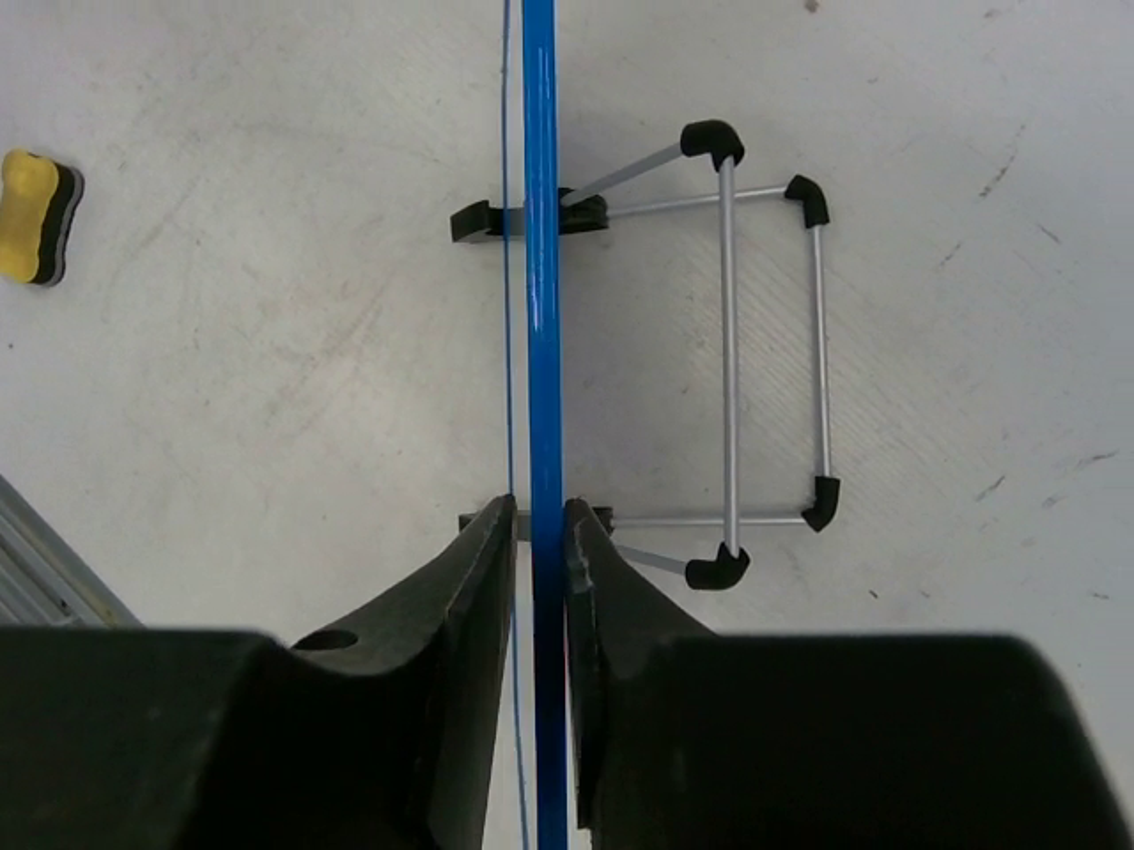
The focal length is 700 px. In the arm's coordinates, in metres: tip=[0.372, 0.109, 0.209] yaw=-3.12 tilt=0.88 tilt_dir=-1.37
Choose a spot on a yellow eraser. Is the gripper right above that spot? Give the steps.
Yellow eraser: at (41, 195)
Spot straight below the gripper: (638, 460)
Offset right in the picture ≈ -0.336 m
Offset up in the picture ≈ 0.144 m
Picture right, in the arm's axes = (cos(yaw), sin(yaw)) = (cos(-3.12), sin(-3.12)) = (-1.000, -0.022)
Picture up, in the arm's axes = (-sin(yaw), cos(yaw)) = (0.022, -1.000)
Move = offset right × picture right + offset up × picture up = -0.336 × (-1.000, -0.022) + 0.144 × (0.022, -1.000) = (0.339, -0.137) m
New position = tip + move = (0.372, 0.109) + (0.339, -0.137) = (0.711, -0.028) m
Length of the move = √(0.339² + (-0.137)²) = 0.366 m
Lined up (within 0.02 m)? 0.366 ≥ 0.02, so no
